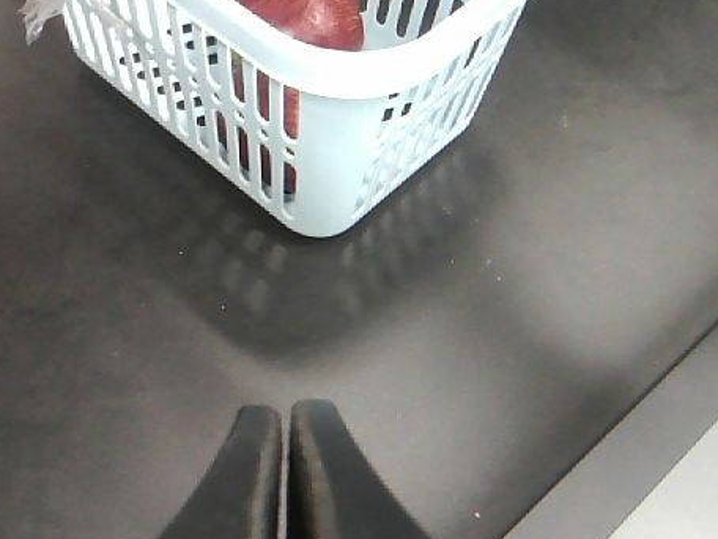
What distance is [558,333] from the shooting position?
41.5 centimetres

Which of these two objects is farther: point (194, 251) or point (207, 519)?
point (194, 251)

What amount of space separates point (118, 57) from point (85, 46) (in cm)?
3.3

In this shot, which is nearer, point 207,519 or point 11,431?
point 207,519

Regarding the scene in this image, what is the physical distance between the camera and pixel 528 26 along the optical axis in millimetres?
550

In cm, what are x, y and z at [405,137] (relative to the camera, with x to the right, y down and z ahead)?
(2.3, -6.5, 39.1)

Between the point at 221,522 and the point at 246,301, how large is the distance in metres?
0.32

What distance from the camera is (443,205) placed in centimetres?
45.4

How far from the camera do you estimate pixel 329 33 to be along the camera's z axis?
42.9 centimetres

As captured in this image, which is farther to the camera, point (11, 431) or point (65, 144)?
point (65, 144)

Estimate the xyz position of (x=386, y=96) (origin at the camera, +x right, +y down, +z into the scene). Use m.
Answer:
(0.012, -0.071, 0.325)

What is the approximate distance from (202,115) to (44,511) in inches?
8.21

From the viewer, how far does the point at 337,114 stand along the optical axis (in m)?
0.32

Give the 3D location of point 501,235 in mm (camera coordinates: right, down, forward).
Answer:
(80, -19, 447)

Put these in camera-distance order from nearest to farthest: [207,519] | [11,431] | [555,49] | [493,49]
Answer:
[207,519] → [11,431] → [493,49] → [555,49]

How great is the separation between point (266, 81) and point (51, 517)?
214mm

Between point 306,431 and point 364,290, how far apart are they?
1.023 ft

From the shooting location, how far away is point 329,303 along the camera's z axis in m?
0.41

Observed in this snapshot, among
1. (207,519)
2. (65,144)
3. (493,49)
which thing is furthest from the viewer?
(65,144)

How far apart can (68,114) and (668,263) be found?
35.5 centimetres

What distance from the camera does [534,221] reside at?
0.46m

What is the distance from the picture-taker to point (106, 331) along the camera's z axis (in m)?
0.38

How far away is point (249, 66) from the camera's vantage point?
1.093 feet
